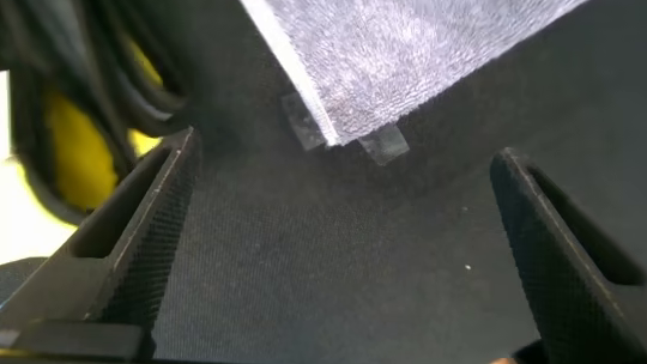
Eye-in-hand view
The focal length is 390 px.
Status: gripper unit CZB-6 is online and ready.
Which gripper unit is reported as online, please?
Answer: Unit CZB-6
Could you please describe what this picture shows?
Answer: A close view from a gripper shows its two dark jaws over a black surface, with a grey cloth at the top and a blurry black and yellow object at the left.
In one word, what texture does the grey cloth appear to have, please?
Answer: Fuzzy
Please tell me the depth of the point seen at (84, 171) as seen from the camera. (in millimeters) Digits only.
Answer: 125
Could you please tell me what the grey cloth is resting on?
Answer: A black surface
